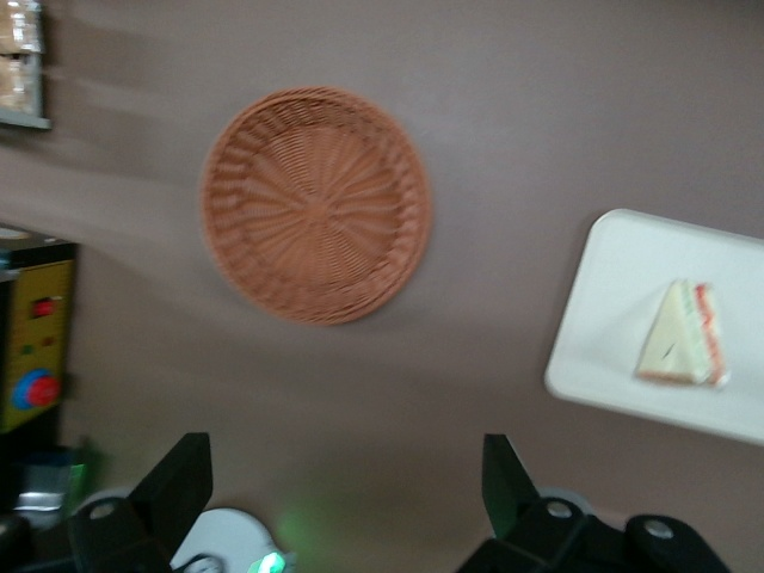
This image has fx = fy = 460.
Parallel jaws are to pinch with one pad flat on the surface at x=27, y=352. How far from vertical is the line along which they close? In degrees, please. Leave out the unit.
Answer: 88
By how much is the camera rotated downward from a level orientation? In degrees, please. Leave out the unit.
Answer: 78
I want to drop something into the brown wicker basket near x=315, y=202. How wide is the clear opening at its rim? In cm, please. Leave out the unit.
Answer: 26.9
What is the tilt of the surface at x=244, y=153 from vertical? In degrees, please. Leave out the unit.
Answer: 41
